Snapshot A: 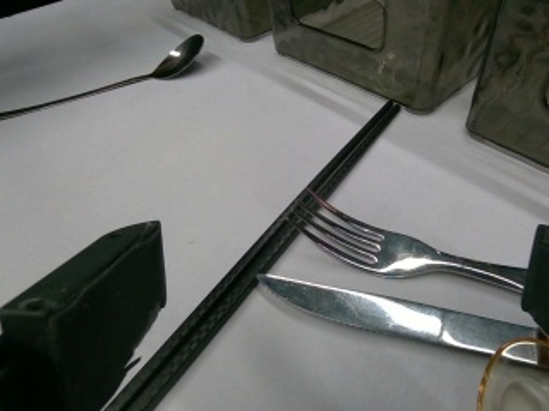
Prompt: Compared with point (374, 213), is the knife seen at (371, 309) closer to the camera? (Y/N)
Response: Y

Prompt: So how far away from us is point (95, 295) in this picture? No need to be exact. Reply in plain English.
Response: Depth: 6 centimeters.

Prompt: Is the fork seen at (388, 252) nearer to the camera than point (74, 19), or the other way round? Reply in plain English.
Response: Going with the fork seen at (388, 252).

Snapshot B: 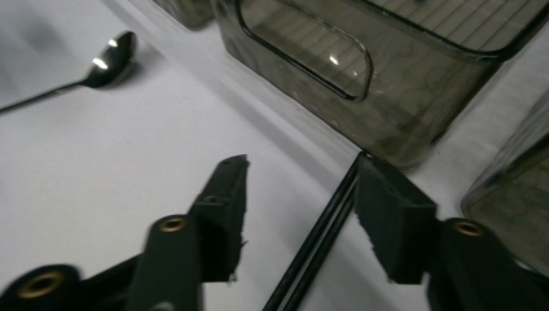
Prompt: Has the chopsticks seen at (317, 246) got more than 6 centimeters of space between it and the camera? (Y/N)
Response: Y

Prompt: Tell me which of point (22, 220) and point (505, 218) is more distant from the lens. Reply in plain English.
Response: point (22, 220)

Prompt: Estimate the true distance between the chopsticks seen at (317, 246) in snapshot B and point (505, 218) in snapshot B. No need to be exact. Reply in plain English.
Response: About 7 centimeters.

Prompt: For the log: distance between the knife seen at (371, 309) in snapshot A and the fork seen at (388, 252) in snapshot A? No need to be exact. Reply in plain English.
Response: My estimate is 3 centimeters.

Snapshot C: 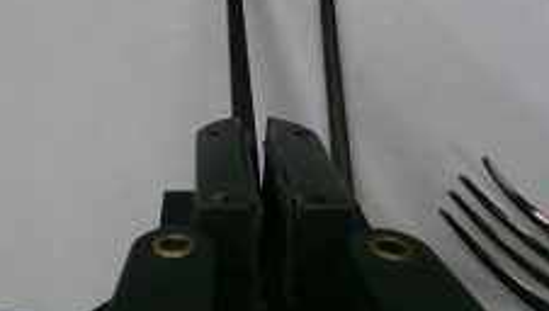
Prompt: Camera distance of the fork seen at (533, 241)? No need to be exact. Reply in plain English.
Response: Estimated at 15 centimeters.

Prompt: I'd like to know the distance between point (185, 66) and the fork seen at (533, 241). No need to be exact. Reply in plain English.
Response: I get 11 centimeters.

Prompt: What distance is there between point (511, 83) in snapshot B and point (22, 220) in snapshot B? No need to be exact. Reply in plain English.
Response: It's about 28 centimeters.

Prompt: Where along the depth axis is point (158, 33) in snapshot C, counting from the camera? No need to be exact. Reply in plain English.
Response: Approximately 18 centimeters.

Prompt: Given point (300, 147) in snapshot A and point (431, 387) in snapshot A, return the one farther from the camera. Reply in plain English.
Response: Point (300, 147) in snapshot A is the farther one.

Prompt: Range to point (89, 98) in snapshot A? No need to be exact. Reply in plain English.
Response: Depth: 30 centimeters.

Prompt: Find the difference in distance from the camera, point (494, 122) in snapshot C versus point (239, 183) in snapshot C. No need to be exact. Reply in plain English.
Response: I'd say 9 centimeters.

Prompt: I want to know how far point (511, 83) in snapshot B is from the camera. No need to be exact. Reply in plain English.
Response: About 16 centimeters from the camera.

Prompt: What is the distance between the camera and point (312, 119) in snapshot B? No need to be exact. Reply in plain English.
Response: 16 centimeters from the camera.

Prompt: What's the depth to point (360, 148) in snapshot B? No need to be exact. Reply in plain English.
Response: I'd say 15 centimeters.

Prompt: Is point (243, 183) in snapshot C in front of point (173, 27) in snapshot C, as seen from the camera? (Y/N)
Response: Y

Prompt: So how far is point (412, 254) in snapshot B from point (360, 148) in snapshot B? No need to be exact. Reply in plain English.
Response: It's about 8 centimeters.

